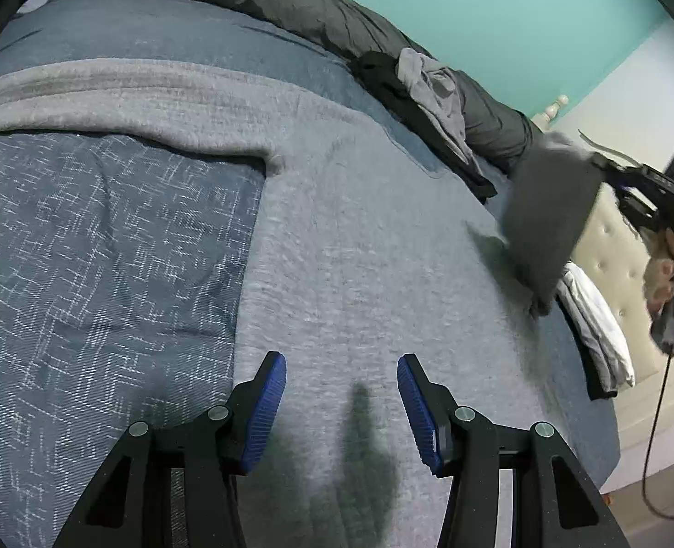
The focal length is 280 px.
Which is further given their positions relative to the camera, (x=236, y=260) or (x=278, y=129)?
(x=278, y=129)

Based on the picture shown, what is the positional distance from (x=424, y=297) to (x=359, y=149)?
208mm

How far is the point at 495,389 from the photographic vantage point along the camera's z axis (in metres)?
0.24

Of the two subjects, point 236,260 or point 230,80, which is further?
point 230,80

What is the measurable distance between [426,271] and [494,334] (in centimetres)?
12.6

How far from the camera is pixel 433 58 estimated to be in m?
0.78

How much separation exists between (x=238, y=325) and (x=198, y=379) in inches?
1.48

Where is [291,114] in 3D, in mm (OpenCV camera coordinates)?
(-51, -178, 277)

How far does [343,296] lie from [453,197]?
0.36m

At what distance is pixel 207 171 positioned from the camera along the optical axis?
0.19 meters

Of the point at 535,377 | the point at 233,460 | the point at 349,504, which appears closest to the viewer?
the point at 233,460

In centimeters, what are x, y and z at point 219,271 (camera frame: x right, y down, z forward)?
(-7.3, -0.2, 16.5)

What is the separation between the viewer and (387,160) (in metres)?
0.37

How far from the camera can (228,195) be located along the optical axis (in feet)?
0.64

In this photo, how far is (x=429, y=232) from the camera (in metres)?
0.33

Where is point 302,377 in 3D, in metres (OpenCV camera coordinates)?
(-0.019, 0.058, 0.149)

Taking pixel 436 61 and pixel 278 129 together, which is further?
pixel 436 61

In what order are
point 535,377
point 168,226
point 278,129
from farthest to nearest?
point 535,377 > point 278,129 > point 168,226

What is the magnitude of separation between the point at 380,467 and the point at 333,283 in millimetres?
127

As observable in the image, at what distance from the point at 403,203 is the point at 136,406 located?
0.32 meters

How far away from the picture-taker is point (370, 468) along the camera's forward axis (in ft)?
0.44

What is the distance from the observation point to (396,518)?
0.394 ft

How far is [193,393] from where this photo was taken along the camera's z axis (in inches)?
4.71
